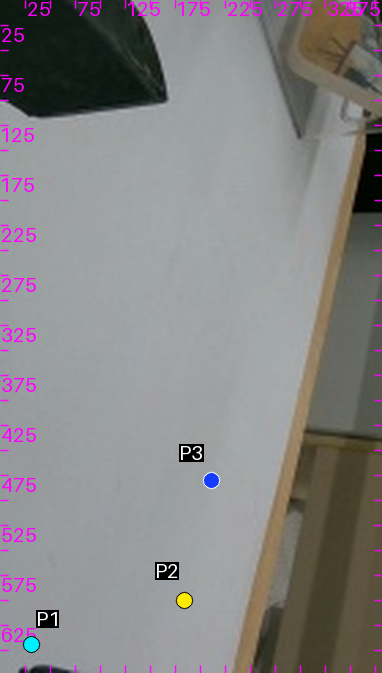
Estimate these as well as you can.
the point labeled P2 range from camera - 323 mm.
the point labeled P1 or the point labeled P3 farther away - The point labeled P3.
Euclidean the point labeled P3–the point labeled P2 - 67 mm.
